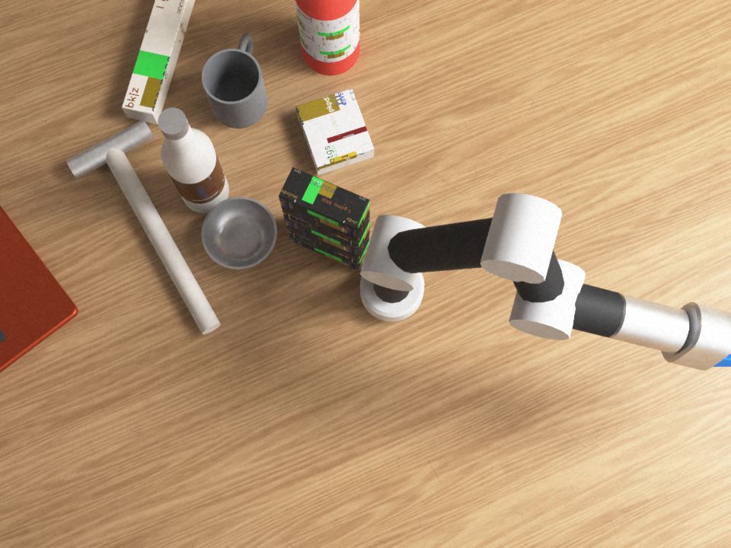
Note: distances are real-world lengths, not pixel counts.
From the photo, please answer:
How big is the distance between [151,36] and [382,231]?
1.506ft

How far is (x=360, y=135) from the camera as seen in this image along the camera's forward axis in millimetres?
1309

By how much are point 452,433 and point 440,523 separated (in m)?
0.11

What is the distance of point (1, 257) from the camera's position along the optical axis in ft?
4.24

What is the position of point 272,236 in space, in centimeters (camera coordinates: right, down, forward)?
(-11.4, -4.6, 128.6)

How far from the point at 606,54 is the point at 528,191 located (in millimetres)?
217

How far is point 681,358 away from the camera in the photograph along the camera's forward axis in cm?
103.4

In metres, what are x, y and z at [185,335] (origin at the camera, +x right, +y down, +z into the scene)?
(-0.220, 0.075, 1.279)

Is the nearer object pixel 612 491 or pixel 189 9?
pixel 612 491

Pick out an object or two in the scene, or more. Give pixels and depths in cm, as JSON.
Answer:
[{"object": "bottle", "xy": [191, 162], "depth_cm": 116.4}, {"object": "hammer", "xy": [146, 214], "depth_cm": 129.0}]

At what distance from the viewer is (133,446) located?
1.25 metres

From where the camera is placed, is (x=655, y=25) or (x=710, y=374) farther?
(x=655, y=25)

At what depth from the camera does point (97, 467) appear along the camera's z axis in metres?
1.24

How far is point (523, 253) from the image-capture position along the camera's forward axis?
0.91 meters

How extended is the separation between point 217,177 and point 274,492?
377 mm

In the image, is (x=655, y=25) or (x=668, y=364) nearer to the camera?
(x=668, y=364)

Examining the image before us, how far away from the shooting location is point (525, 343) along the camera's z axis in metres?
1.27

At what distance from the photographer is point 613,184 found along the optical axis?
1.32 m
